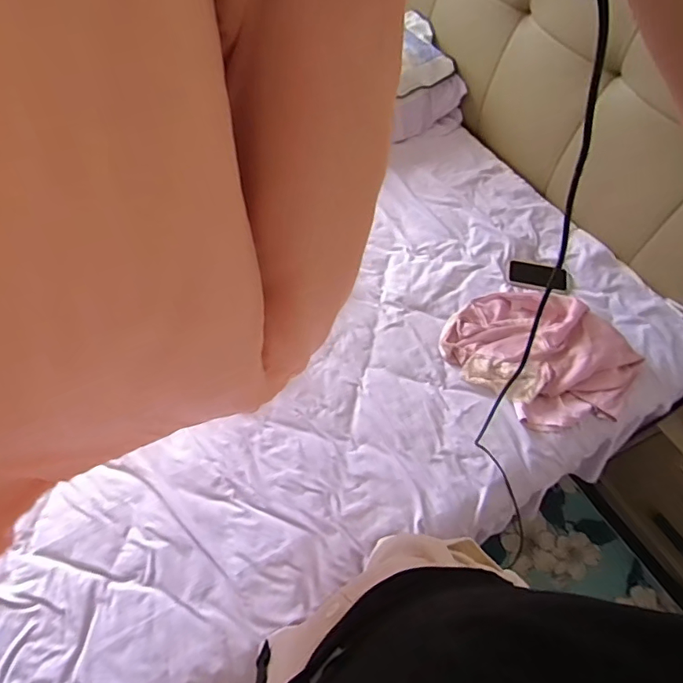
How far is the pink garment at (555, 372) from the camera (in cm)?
108.0
